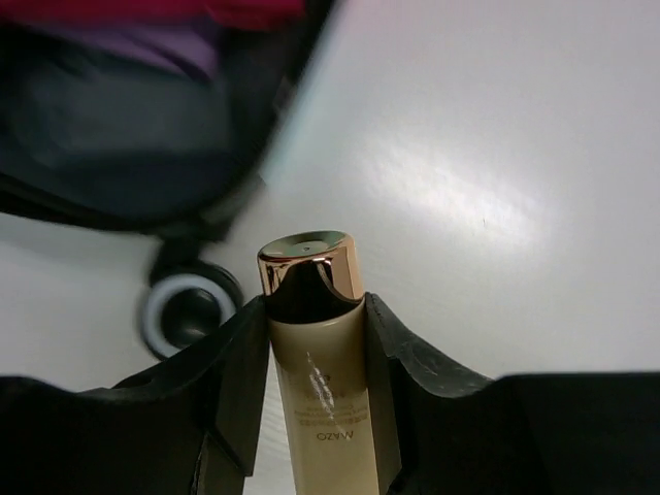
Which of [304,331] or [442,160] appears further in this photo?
[442,160]

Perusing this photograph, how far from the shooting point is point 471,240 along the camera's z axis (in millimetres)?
276

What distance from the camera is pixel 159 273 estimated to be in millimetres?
220

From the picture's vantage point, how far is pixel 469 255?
276mm

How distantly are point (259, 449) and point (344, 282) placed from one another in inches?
7.49

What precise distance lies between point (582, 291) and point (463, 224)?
97mm

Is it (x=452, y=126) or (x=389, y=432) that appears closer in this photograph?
(x=389, y=432)

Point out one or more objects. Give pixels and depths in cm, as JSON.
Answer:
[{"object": "gold cap", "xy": [307, 259], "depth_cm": 11.9}, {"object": "cream tube", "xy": [321, 392], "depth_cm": 12.7}]

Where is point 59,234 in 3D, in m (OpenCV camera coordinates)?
(-0.173, -0.010, 0.256)

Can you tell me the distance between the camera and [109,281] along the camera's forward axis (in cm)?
25.8

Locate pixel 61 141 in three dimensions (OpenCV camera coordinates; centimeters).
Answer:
(-16.0, -6.4, 23.8)

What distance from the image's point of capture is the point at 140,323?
0.210 m

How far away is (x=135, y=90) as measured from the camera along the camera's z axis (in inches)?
9.58

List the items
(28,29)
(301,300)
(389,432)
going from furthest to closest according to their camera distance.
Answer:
1. (28,29)
2. (301,300)
3. (389,432)

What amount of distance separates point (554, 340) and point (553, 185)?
0.108 m

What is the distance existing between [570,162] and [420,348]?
254 millimetres

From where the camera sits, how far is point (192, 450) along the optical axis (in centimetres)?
6.4

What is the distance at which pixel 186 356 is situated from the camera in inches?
3.53
